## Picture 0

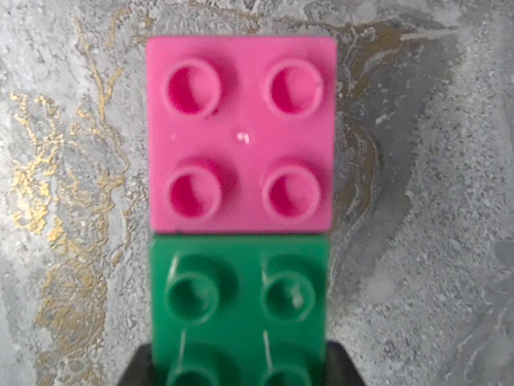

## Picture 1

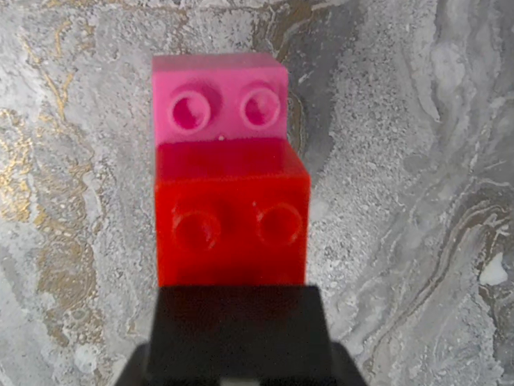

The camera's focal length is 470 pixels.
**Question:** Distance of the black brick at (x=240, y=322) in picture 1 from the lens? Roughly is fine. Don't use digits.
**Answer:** nine centimetres

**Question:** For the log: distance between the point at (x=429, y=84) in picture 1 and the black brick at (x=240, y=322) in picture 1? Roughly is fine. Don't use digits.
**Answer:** eighteen centimetres

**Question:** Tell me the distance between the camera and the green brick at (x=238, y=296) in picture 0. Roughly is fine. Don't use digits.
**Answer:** nine centimetres

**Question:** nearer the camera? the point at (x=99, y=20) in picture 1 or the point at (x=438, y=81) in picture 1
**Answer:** the point at (x=99, y=20) in picture 1

